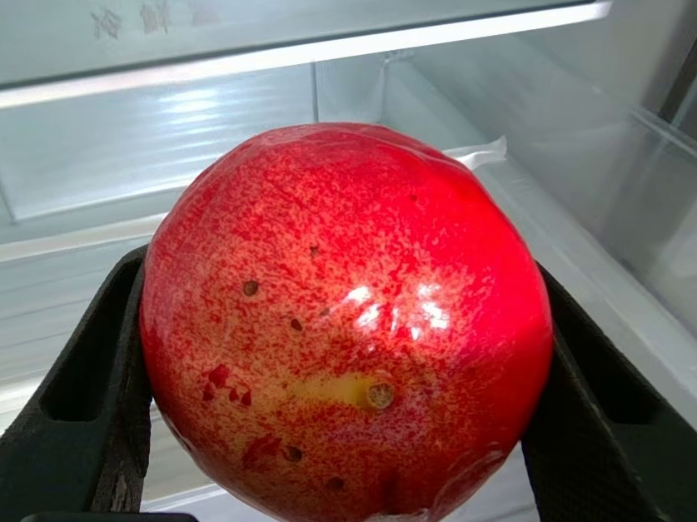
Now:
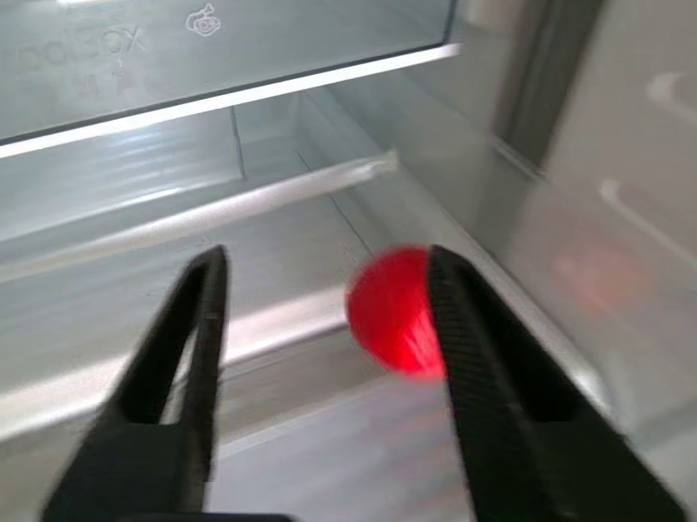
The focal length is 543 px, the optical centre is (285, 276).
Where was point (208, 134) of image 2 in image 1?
[284, 109]
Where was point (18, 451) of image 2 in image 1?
hidden
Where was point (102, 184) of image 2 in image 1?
[163, 158]
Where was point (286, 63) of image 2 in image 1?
[397, 7]
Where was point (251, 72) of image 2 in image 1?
[353, 15]
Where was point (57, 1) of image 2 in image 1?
out of view
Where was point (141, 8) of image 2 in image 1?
out of view
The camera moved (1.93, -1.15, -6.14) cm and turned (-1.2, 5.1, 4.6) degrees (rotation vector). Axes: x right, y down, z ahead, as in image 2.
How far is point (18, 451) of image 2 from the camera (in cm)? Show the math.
In image 1: hidden, so can't triangulate
Estimated depth ≈ 38.7 cm
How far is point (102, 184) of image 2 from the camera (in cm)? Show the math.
In image 1: (163, 158)
Lens distortion: small
Without the rotation = (163, 158) rotated by (1.2, -5.1, -4.6) degrees = (100, 155)
Shift in y = 155 - 184 = -29 px
Pixels from centre = 155 - 276 = -121 px
Depth = (focal length * move down - pixels from centre * move ahead) / shift = (543 * (-1.15) - (-121) * (-6.14)) / (-29) = (-624.45 - 742.94) / (-29) = -1367.39 / (-29) = 47.2 cm
